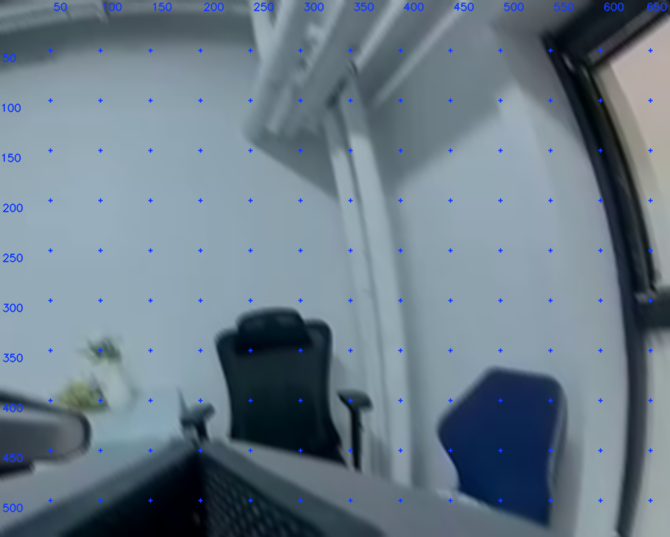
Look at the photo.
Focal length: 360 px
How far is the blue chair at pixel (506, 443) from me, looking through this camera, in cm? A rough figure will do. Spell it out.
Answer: Ninety-one centimetres.
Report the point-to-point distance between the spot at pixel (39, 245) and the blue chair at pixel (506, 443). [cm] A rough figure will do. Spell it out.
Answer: One hundred ninety-four centimetres.
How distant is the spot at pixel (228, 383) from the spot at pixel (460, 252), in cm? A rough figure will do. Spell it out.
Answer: One hundred six centimetres.
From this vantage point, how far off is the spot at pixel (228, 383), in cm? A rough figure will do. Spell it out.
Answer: One hundred fifty-one centimetres.
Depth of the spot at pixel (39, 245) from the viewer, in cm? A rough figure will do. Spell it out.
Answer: One hundred thirty-three centimetres.
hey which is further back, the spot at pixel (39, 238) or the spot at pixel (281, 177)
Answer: The spot at pixel (281, 177).
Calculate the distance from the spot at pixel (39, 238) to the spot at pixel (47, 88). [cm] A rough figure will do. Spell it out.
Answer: Eighty-seven centimetres.
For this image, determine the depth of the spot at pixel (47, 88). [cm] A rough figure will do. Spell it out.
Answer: One hundred forty-one centimetres.
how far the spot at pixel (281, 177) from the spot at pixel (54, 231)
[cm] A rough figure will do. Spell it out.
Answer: One hundred twenty centimetres.
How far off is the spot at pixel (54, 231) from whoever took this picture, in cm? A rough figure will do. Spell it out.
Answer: One hundred thirty-seven centimetres.
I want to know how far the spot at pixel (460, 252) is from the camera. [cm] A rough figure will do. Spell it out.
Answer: One hundred thirty-seven centimetres.
